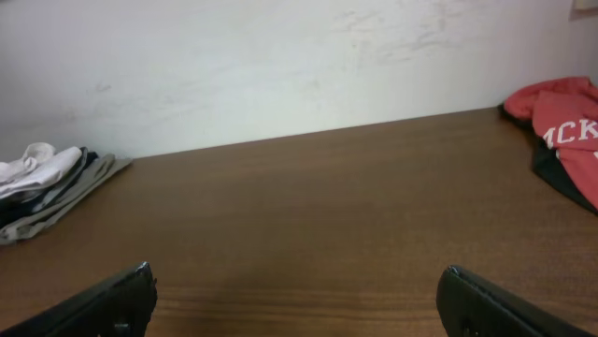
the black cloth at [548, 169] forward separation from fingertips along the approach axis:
10 in
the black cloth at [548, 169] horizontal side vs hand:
Right
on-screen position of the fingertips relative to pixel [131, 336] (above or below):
Above
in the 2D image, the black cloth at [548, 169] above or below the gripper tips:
Above
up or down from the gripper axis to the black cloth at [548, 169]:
Down
